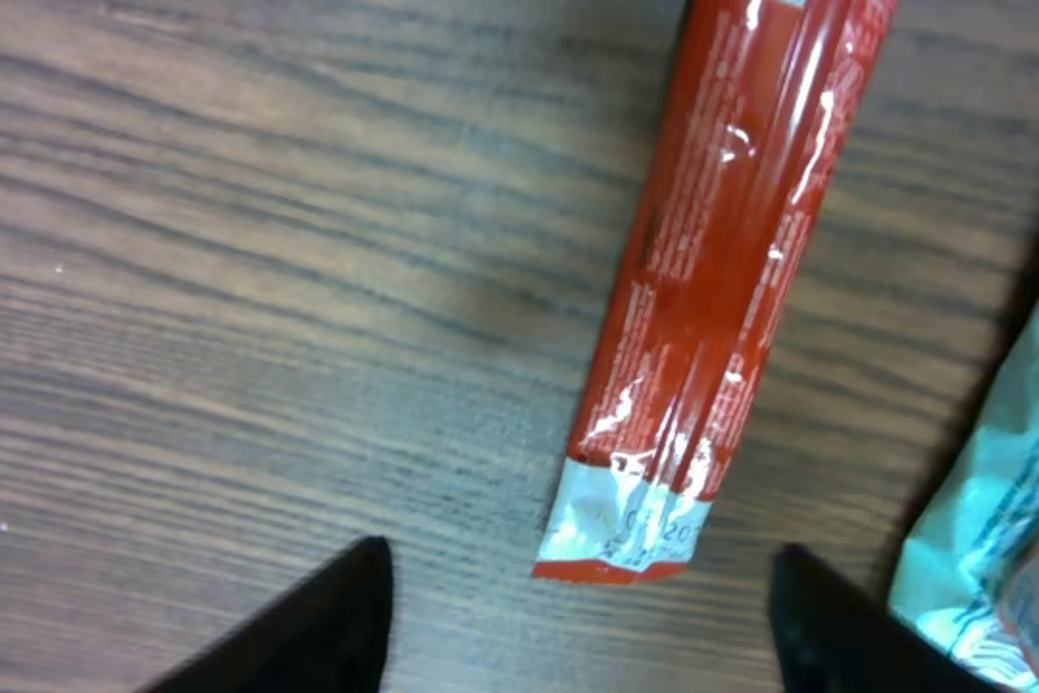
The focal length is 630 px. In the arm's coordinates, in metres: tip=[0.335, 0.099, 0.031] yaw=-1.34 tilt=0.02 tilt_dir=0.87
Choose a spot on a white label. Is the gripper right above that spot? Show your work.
White label: at (624, 522)
Going straight down, the gripper lands at: (588, 469)
Offset right in the picture: about 0.007 m
Offset up in the picture: about -0.013 m
Picture right, in the arm's axes = (cos(yaw), sin(yaw)) = (cos(-1.34), sin(-1.34)) = (0.229, -0.973)
Picture up, in the arm's axes = (-sin(yaw), cos(yaw)) = (0.973, 0.229)
Move = offset right * picture right + offset up * picture up = 0.007 * (0.229, -0.973) + (-0.013) * (0.973, 0.229) = (-0.011, -0.010) m
Goal = tip + move = (0.335, 0.099) + (-0.011, -0.010) = (0.324, 0.089) m
Length of the move = sqrt((-0.011)^2 + (-0.010)^2) = 0.015 m
Lined up (within 0.02 m)? 0.015 < 0.02, so yes
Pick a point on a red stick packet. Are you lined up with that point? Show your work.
Red stick packet: at (774, 54)
Going straight down, the gripper lands at: (588, 469)
Offset right in the picture: about 0.027 m
Offset up in the picture: about 0.072 m
Picture right, in the arm's axes = (cos(yaw), sin(yaw)) = (cos(-1.34), sin(-1.34)) = (0.229, -0.973)
Picture up, in the arm's axes = (-sin(yaw), cos(yaw)) = (0.973, 0.229)
Move = offset right * picture right + offset up * picture up = 0.027 * (0.229, -0.973) + 0.072 * (0.973, 0.229) = (0.076, -0.010) m
Goal = tip + move = (0.335, 0.099) + (0.076, -0.010) = (0.411, 0.089) m
Length of the move = sqrt(0.076^2 + (-0.010)^2) = 0.077 m
Lined up (within 0.02 m)? 0.077 >= 0.02, so no
